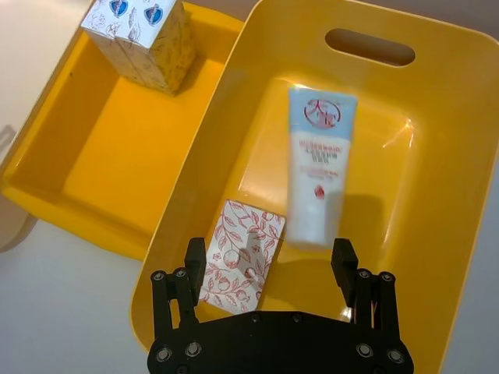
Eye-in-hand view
* **the light-blue squeeze tube located at (319, 166) depth (from camera):** 27.0 cm
* **width of the light-blue squeeze tube located at (319, 166):** 5.1 cm
* **the light-blue squeeze tube located at (319, 166) longest dimension:** 14.0 cm
